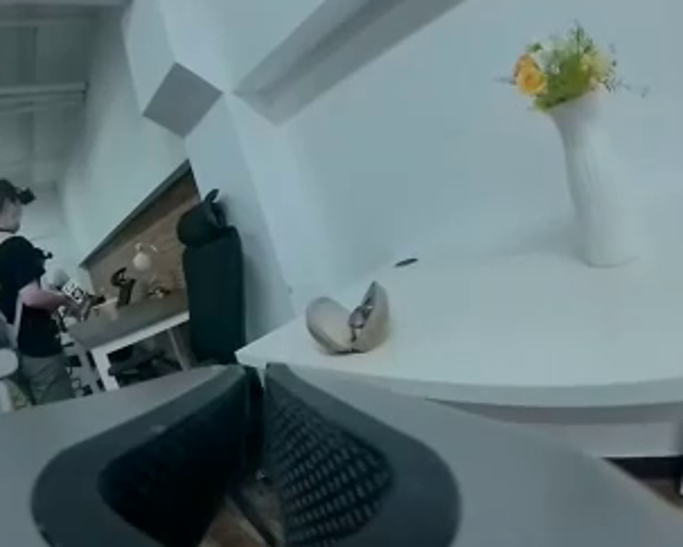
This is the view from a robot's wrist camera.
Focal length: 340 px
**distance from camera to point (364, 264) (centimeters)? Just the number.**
117.5

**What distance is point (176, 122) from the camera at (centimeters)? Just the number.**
121.3

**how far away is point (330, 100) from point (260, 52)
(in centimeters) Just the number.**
27.9

